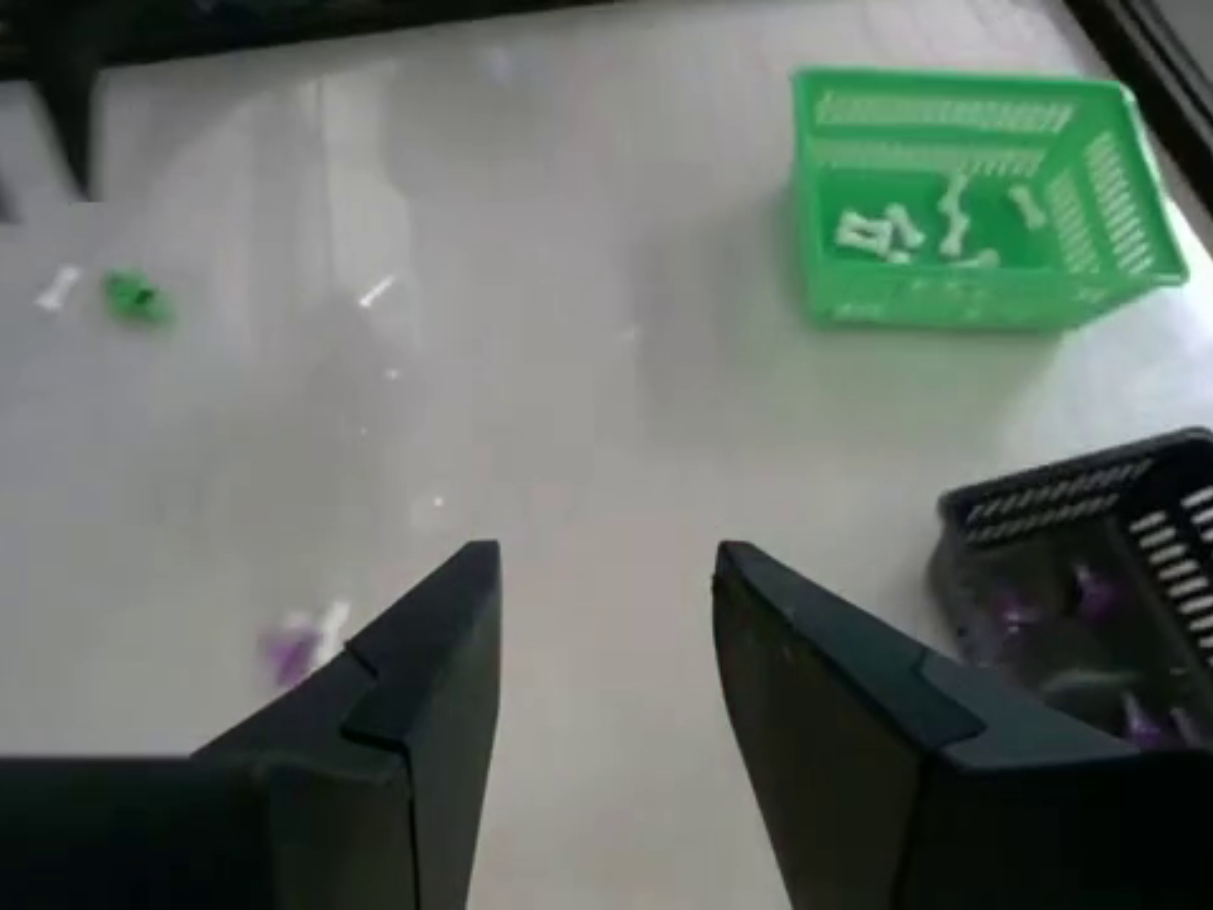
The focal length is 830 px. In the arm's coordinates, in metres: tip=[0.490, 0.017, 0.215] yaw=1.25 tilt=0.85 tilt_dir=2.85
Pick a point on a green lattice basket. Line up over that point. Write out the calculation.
Green lattice basket: pixel (966, 206)
Going straight down, the gripper lands at: (598, 775)
Gap right in the image ≈ 0.188 m
Gap up in the image ≈ 0.262 m
Image right, in the arm's axes = (cos(yaw), sin(yaw)) = (cos(1.25), sin(1.25)) = (0.315, 0.949)
Image up, in the arm's axes = (-sin(yaw), cos(yaw)) = (-0.949, 0.315)
Move = gap right * image right + gap up * image up = 0.188 * (0.315, 0.949) + 0.262 * (-0.949, 0.315) = (-0.189, 0.261) m
Goal = tip + move = (0.490, 0.017) + (-0.189, 0.261) = (0.301, 0.278) m
Distance to move = sqrt((-0.189)^2 + 0.261^2) = 0.322 m
Lined up before moving (within 0.02 m)? 0.322 >= 0.02, so no
